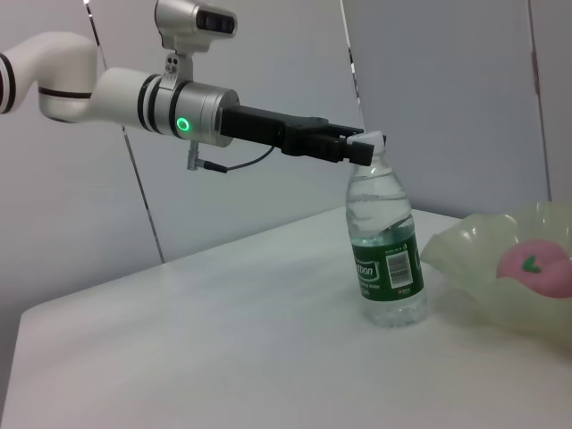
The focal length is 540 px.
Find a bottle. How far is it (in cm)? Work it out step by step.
Position in the image: (378, 207)
Edge pixels: (363, 134), (400, 325)
Span in pixels = sqrt((400 - 363)^2 + (325 - 134)^2) = 195 px
Actual span ≈ 17.7 cm
Depth = focal length * actual span / span in pixels = 540 * 17.7 / 195 = 49.0 cm
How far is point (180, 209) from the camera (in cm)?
88.4
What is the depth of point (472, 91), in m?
0.697
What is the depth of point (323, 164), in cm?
96.3
